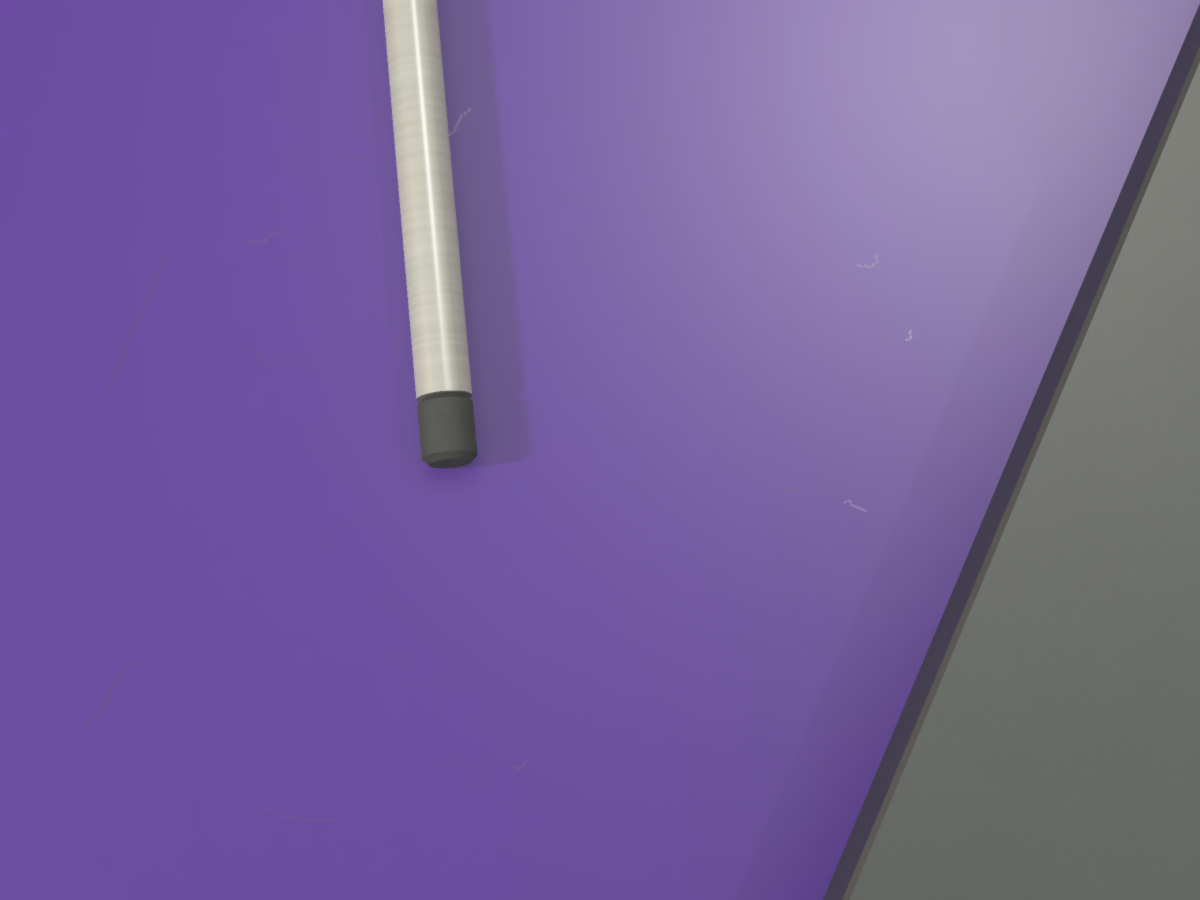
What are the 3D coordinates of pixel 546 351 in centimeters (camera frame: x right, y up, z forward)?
(-0.8, 1.5, 35.0)

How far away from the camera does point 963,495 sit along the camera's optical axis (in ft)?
1.133

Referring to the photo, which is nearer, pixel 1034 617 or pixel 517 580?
pixel 1034 617

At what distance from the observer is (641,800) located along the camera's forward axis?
1.101ft

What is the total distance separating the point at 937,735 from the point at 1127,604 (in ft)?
0.103

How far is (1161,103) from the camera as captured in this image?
0.351m

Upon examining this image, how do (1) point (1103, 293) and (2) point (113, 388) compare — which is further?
(2) point (113, 388)

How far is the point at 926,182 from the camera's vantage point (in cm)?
35.6

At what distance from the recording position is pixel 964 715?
1.007 ft

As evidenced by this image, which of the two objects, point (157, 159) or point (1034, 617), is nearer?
point (1034, 617)

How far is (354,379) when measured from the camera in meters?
0.349

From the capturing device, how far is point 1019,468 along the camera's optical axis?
0.320 m

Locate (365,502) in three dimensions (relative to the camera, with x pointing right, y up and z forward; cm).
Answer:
(-3.5, -0.8, 34.5)

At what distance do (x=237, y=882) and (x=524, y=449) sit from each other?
0.076 meters

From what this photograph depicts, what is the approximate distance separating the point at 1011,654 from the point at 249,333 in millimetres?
124

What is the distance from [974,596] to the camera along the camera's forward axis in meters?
0.311

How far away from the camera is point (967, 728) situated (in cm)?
30.7

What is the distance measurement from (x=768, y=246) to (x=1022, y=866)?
10.4 cm

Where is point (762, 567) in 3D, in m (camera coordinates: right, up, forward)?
(0.024, -0.017, 0.343)
